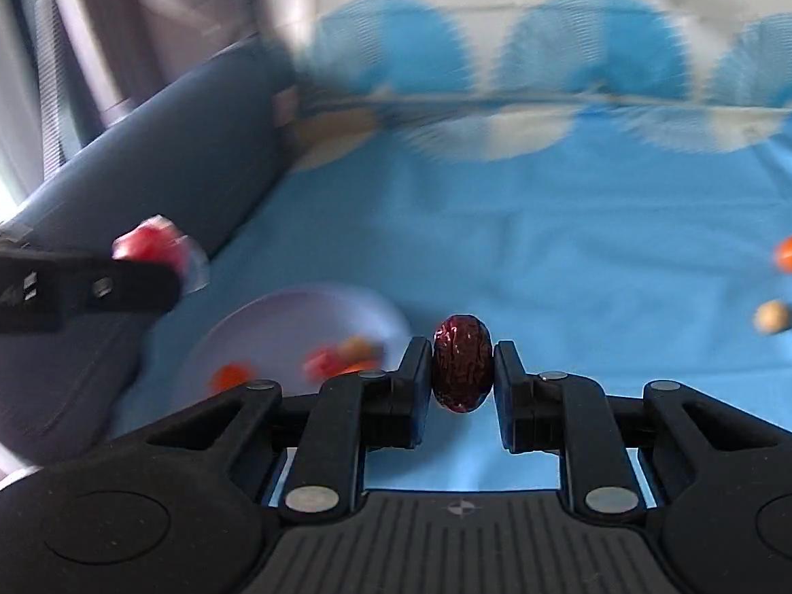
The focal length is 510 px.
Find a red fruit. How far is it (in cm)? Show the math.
Pixel: (462, 371)
Opposite edges: (462, 315), (462, 412)
Size in the image = 412 - 315 = 97 px
Physical size ≈ 2.5 cm
Distance = focal length * physical size / size in the image = 510 * 2.5 / 97 = 13.1 cm
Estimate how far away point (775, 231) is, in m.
0.450
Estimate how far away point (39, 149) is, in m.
0.891
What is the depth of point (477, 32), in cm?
65.2
